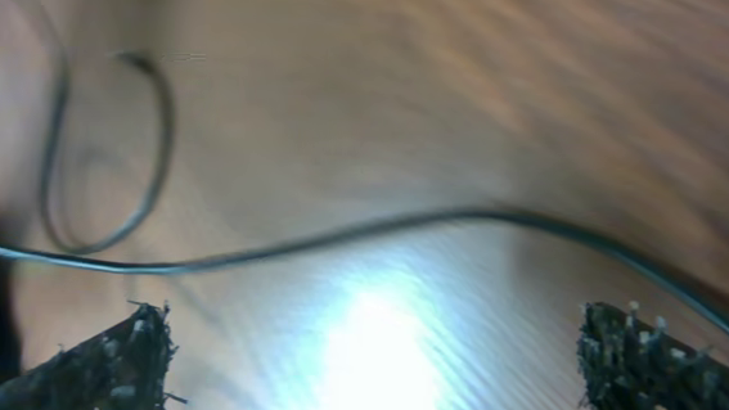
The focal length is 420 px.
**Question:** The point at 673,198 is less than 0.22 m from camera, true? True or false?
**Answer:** true

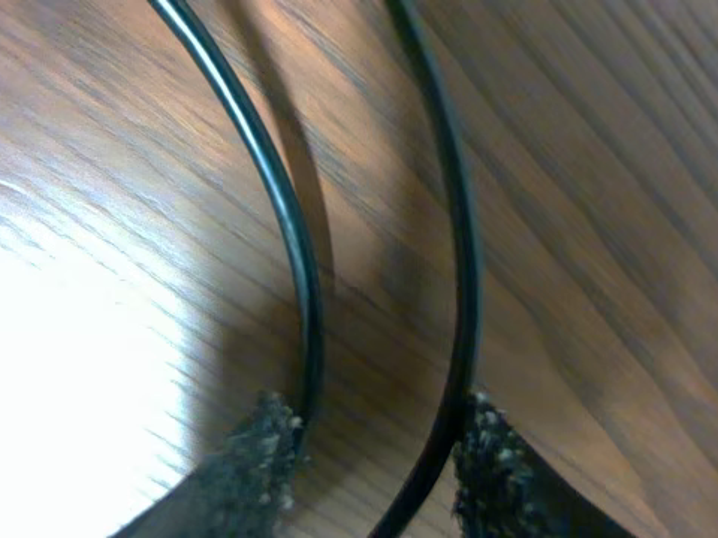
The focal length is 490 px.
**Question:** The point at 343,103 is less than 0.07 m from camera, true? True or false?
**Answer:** false

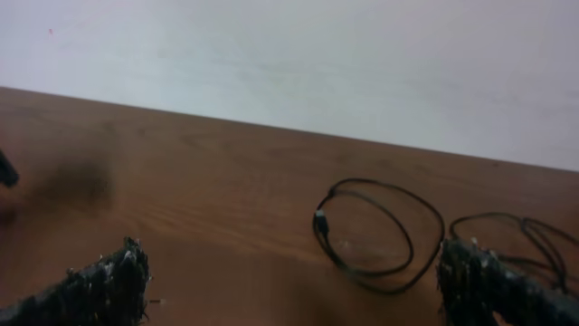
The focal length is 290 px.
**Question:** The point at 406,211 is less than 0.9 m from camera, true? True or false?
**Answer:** true

